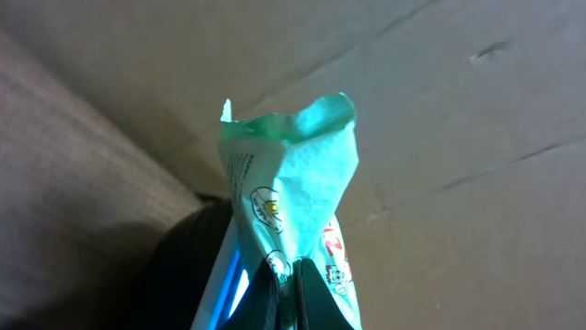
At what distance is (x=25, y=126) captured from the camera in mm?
152

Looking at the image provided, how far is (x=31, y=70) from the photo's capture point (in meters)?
0.167

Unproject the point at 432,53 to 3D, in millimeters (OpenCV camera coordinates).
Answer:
(82, -66, 176)

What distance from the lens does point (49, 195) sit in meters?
0.149

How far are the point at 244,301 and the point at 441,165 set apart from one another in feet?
0.675

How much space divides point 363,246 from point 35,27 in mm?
293

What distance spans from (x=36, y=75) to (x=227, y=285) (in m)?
0.162

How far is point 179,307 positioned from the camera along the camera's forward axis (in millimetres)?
124

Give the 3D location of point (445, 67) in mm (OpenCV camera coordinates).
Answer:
(92, -59, 181)

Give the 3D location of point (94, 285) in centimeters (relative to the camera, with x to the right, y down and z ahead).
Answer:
(-9.9, 6.0, 14.9)

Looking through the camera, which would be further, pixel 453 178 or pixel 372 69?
pixel 453 178

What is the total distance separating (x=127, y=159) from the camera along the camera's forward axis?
0.644ft

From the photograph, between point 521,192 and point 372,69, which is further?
point 521,192

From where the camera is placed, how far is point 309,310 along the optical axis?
62 millimetres

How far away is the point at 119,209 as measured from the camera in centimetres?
17.7

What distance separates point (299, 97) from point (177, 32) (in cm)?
8.1

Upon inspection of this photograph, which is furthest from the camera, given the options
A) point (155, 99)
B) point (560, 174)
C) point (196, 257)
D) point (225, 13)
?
point (560, 174)

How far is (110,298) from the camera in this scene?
0.153 m

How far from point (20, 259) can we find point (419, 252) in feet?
0.968

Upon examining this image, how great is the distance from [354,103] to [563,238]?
249 millimetres

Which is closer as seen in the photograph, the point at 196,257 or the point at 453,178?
the point at 196,257

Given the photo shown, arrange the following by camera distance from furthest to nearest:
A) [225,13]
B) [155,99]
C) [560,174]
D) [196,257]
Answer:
[560,174] → [155,99] → [225,13] → [196,257]

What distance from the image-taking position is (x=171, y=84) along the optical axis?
0.191 meters
